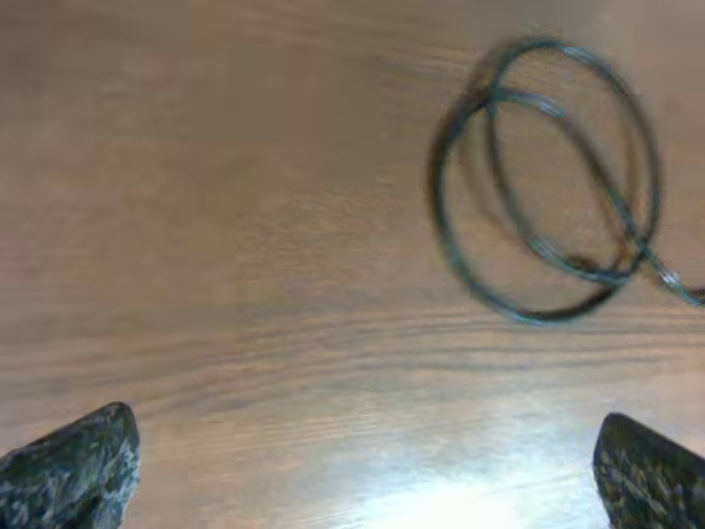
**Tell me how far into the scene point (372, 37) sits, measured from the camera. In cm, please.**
Approx. 24.6 centimetres.

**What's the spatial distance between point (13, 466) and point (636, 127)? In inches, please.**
Approx. 14.3 inches.

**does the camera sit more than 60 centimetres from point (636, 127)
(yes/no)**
No.

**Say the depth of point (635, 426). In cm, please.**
Approx. 8.3 centimetres.

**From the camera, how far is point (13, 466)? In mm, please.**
Approx. 68 millimetres.

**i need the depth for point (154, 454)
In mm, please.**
Approx. 206 millimetres.

